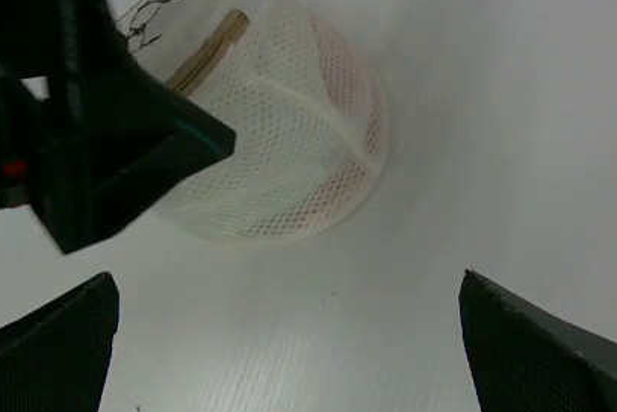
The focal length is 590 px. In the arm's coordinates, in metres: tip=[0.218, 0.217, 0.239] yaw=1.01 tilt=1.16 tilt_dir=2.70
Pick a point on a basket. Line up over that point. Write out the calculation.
Basket: at (223, 34)
Where the gripper would land: (387, 335)
Gap right in the picture ~ -0.054 m
Gap up in the picture ~ 0.134 m
Picture right, in the arm's axes = (cos(yaw), sin(yaw)) = (cos(1.01), sin(1.01)) = (0.532, 0.847)
Picture up, in the arm's axes = (-sin(yaw), cos(yaw)) = (-0.847, 0.532)
Move = gap right * picture right + gap up * picture up = -0.054 * (0.532, 0.847) + 0.134 * (-0.847, 0.532) = (-0.142, 0.026) m
Target = tip + move = (0.218, 0.217) + (-0.142, 0.026) = (0.076, 0.243) m
Length of the move = sqrt((-0.142)**2 + 0.026**2) = 0.144 m
Lined up before the move (within 0.02 m)? 0.144 >= 0.02, so no
